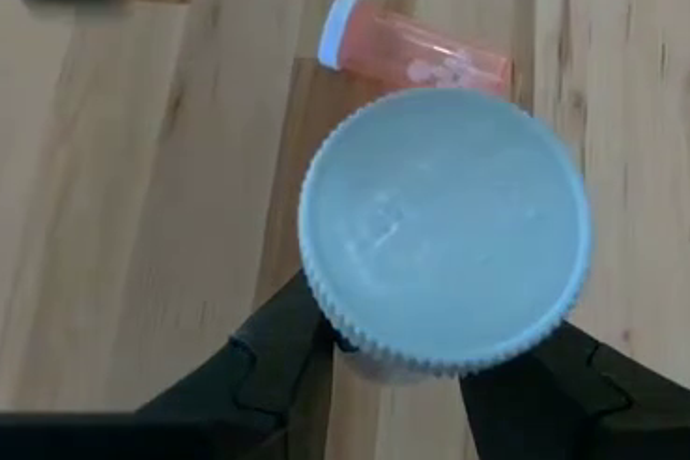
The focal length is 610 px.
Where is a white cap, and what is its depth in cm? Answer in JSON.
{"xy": [445, 238], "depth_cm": 6.5}
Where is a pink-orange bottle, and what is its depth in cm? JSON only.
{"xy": [374, 45], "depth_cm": 21.1}
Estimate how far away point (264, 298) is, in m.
0.194
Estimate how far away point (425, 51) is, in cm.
21.5
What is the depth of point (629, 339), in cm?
18.4
